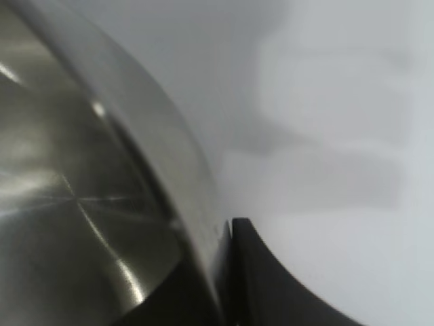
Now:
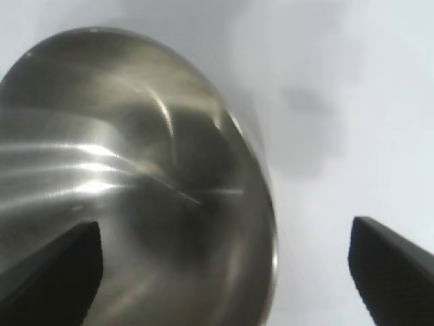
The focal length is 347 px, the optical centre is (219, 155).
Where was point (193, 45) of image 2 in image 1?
out of view
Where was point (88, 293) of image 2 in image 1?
on the gripper
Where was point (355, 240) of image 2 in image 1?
on the gripper
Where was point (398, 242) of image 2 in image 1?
on the gripper
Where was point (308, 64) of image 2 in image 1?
out of view
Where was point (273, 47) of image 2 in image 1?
out of view
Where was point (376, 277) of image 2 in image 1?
on the gripper
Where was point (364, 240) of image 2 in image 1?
on the gripper
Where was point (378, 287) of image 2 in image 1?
on the gripper
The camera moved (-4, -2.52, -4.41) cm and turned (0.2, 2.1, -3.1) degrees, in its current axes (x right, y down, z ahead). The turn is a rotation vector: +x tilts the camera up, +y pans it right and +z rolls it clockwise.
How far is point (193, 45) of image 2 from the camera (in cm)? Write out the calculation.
In image 1: out of view, so can't triangulate
Depth ~ 23.9 cm
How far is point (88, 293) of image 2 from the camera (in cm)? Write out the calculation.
In image 1: it moves with the camera, so can't triangulate
Depth ~ 11.1 cm
